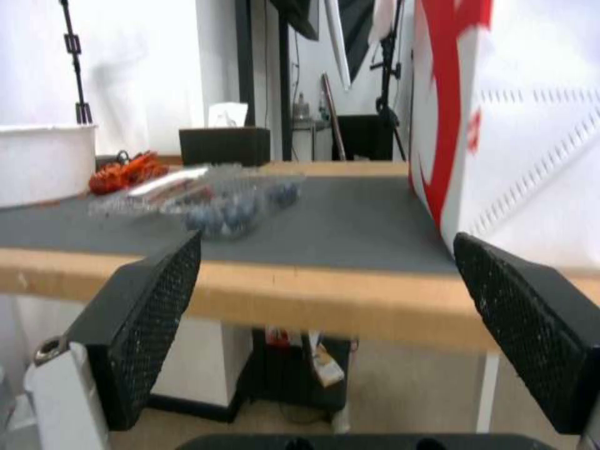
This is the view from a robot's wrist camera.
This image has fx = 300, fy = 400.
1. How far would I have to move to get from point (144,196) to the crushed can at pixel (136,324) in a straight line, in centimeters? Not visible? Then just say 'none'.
none
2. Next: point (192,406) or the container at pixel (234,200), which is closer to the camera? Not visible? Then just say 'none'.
the container at pixel (234,200)
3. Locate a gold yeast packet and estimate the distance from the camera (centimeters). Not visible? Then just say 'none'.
none
